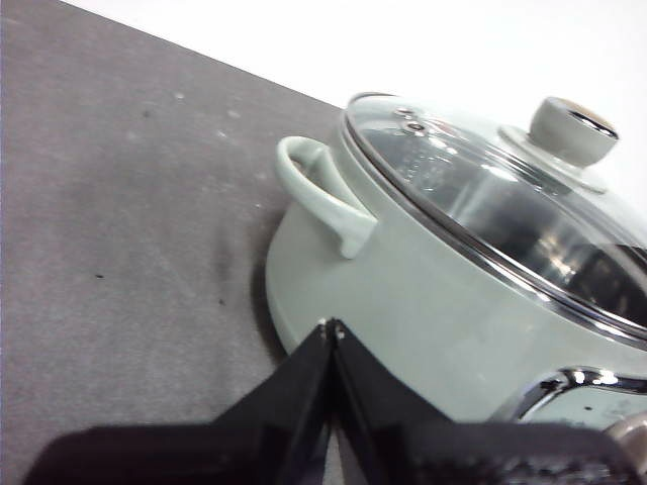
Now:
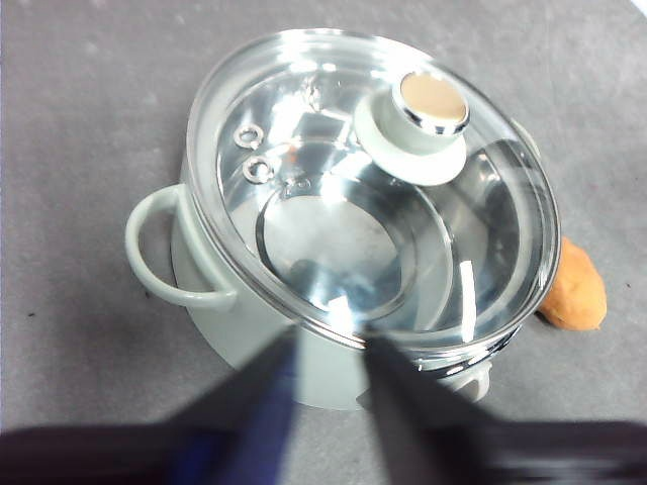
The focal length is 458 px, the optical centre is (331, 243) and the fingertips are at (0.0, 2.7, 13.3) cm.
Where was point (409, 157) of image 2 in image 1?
[560, 161]
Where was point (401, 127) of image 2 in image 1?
[562, 124]
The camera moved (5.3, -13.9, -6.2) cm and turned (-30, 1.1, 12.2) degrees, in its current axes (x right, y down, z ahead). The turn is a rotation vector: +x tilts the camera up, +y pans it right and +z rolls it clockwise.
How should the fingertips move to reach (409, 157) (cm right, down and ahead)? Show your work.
Match in image 1: (560, 161)
Lens distortion: small
Corrected for the turn = (560, 161) rotated by (30, -1.1, -12.2) degrees = (561, -209)
Parallax in y = -209 - 157 = -366 px
Pixels from centre = -209 - 243 = -452 px
Depth = (focal length * move down - pixels from centre * move ahead) / parallax = (458 * (-13.9) - (-452) * (-6.2)) / (-366) = (-6366.2 - 2802.4) / (-366) = -9168.6 / (-366) = 25.1 cm
Right of the camera = (x - centre x) * depth / focal length = (409 - 331) * 25.1 / 458 = 4.3 cm
Down from the camera = (y - centre y) * depth / focal length = (157 - 243) * 25.1 / 458 = -4.7 cm
From the fingertips = (right, down, depth) - fingertips = (4.3, -4.7, 25.1) - (0.0, 2.7, 13.3) = (4.3, -7.4, 11.8) cm
Between the fingers? no
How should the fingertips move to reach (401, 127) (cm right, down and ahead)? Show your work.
Match in image 1: (562, 124)
Lens distortion: small
Corrected for the turn = (562, 124) rotated by (30, -1.1, -12.2) degrees = (566, -278)
Parallax in y = -278 - 127 = -405 px
Pixels from centre = -278 - 243 = -521 px
Depth = (focal length * move down - pixels from centre * move ahead) / parallax = (458 * (-13.9) - (-521) * (-6.2)) / (-405) = (-6366.2 - 3230.2) / (-405) = -9596.4 / (-405) = 23.7 cm
Right of the camera = (x - centre x) * depth / focal length = (401 - 331) * 23.7 / 458 = 3.6 cm
Down from the camera = (y - centre y) * depth / focal length = (127 - 243) * 23.7 / 458 = -6.0 cm
From the fingertips = (right, down, depth) - fingertips = (3.6, -6.0, 23.7) - (0.0, 2.7, 13.3) = (3.6, -8.7, 10.4) cm
Between the fingers? no
